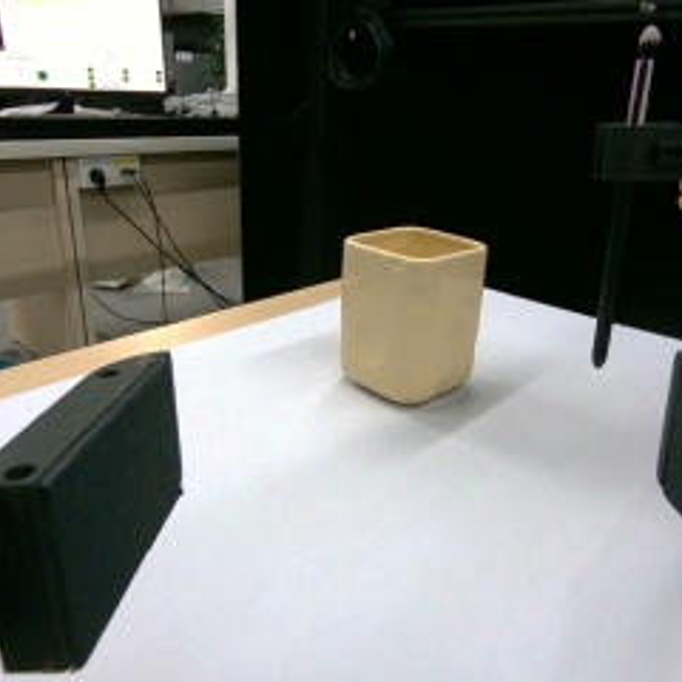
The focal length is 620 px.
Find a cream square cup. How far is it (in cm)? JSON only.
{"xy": [410, 288], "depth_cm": 40.1}
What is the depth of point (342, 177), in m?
1.52
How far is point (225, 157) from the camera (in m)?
1.81
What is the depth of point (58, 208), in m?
1.57
